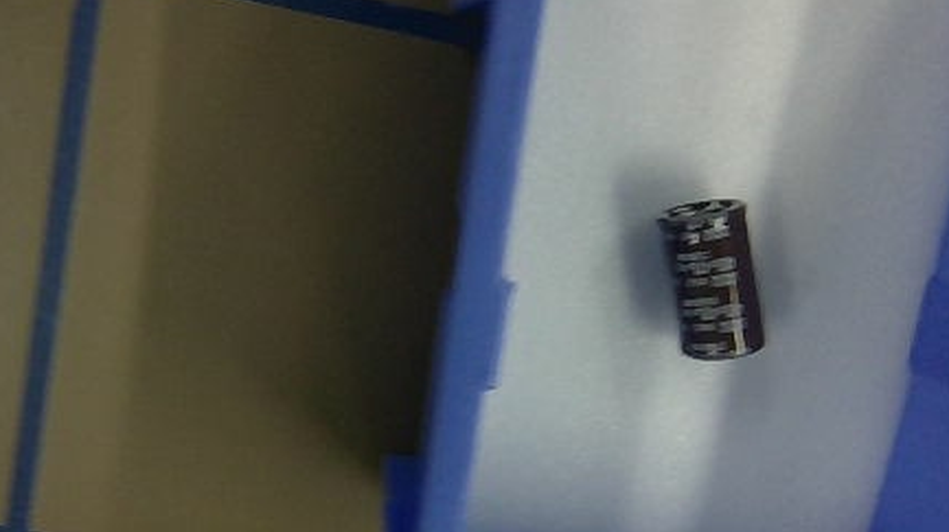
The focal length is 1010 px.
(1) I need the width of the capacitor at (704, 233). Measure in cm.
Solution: 2.7 cm
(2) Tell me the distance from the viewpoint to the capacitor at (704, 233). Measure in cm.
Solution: 36.6 cm
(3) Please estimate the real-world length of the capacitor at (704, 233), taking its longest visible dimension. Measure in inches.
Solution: 2.3 in
